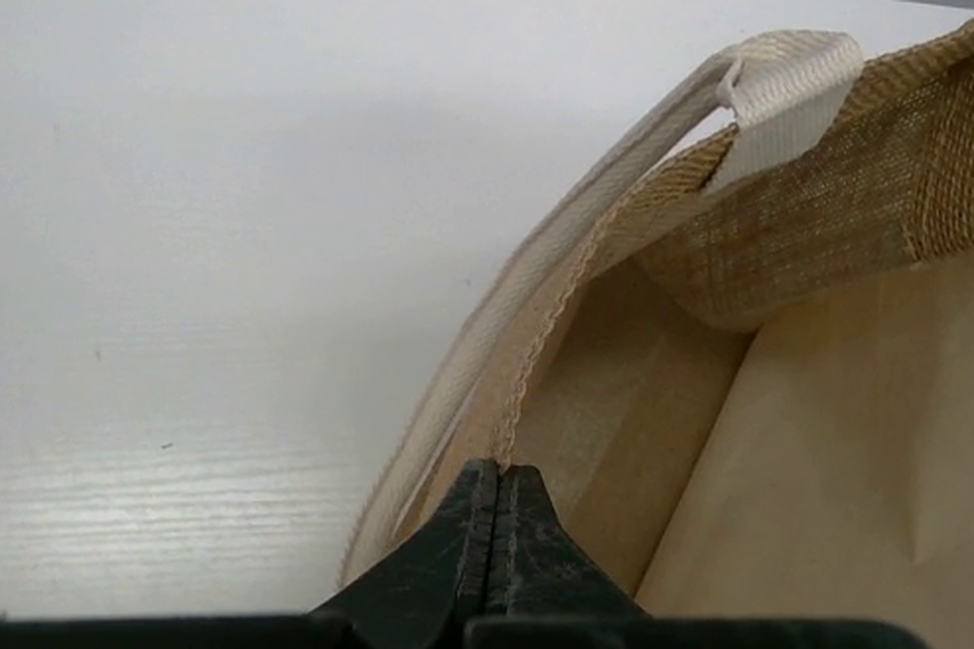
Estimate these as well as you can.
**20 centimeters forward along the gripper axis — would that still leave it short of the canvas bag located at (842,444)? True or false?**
False.

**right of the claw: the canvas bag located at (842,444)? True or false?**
True.

